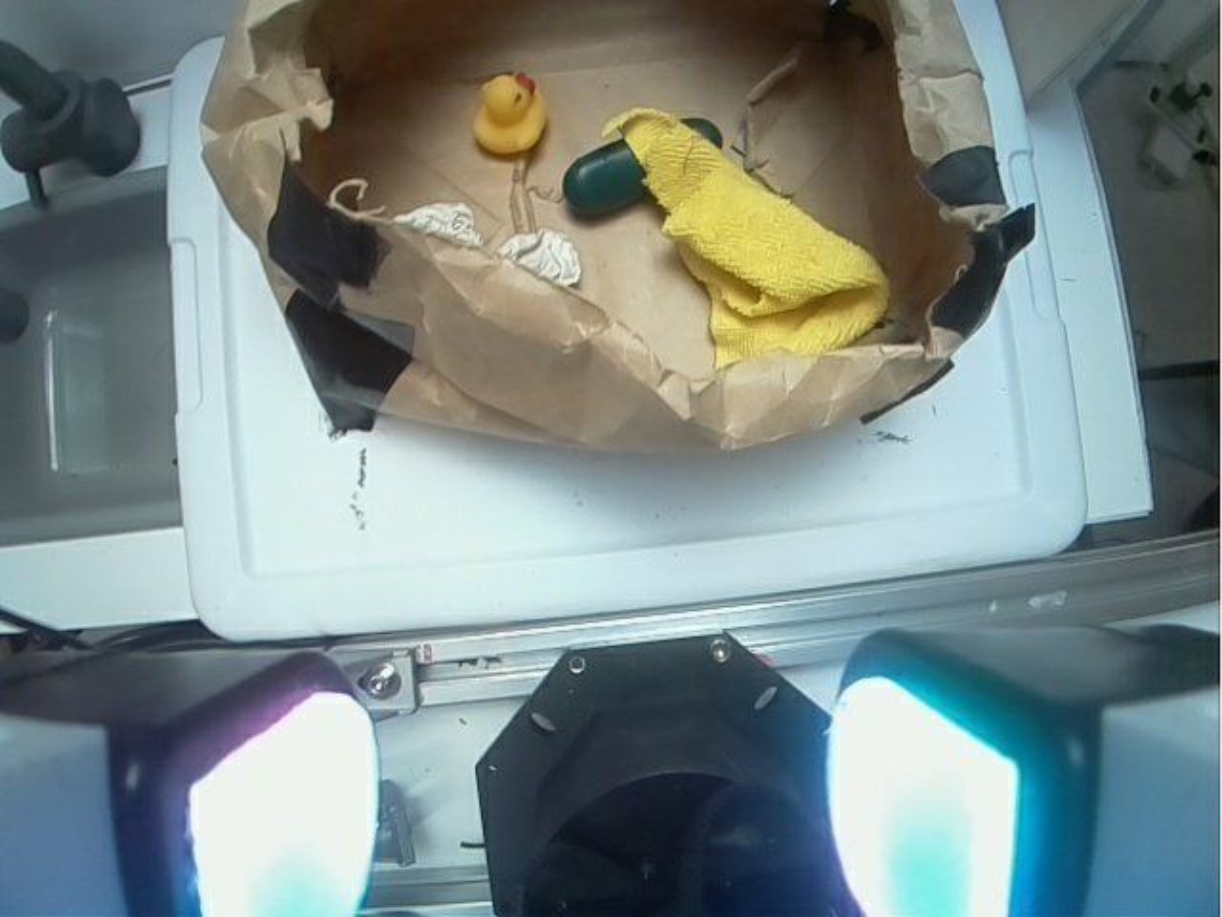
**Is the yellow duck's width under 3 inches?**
Yes

